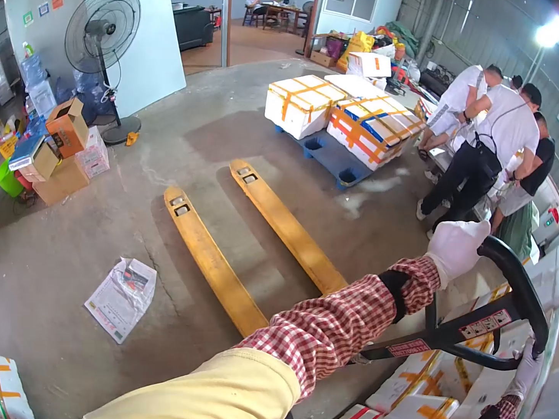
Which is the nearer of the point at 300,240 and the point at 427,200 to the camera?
the point at 300,240

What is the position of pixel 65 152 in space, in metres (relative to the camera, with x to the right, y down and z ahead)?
(-1.609, -0.475, 1.209)

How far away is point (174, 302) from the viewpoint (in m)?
1.18

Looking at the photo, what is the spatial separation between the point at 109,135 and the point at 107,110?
0.72 m

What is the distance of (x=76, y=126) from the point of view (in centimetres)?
120.7

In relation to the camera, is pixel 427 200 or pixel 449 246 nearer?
pixel 449 246

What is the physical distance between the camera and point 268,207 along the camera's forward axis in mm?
1525

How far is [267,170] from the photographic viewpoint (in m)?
1.89

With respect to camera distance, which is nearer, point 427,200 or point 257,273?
point 257,273

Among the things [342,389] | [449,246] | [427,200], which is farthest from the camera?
[427,200]

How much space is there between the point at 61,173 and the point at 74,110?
20.82 inches

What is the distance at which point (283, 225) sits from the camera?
147.3 centimetres

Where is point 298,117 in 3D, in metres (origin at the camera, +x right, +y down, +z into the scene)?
(0.163, -0.730, 1.785)

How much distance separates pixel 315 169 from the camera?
1.93 m

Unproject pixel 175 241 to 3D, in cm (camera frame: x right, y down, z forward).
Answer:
(-63.9, 19.3, 135.7)

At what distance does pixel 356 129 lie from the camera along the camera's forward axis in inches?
71.90

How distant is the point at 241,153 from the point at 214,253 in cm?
99.6

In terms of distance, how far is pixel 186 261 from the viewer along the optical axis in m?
1.32

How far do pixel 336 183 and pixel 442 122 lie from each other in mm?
1474

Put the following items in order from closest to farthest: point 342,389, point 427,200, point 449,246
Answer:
point 449,246
point 342,389
point 427,200

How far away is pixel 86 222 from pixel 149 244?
23.36 inches

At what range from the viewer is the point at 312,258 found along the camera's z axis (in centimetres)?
139.7

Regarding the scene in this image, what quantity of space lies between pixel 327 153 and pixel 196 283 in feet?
4.81
